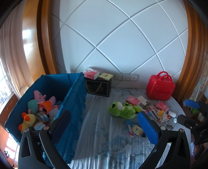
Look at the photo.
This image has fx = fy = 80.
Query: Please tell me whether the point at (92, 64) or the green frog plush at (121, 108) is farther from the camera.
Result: The point at (92, 64).
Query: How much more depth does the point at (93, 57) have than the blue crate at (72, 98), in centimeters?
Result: 36.0 cm.
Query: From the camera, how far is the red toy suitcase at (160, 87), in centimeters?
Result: 61.1 cm.
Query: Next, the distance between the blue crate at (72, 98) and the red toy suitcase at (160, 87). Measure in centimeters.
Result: 72.7 cm.
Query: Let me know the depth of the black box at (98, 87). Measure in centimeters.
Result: 72.4 cm.
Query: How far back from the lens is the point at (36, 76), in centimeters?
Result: 70.0 cm.
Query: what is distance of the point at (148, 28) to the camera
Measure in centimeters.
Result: 48.9 cm.
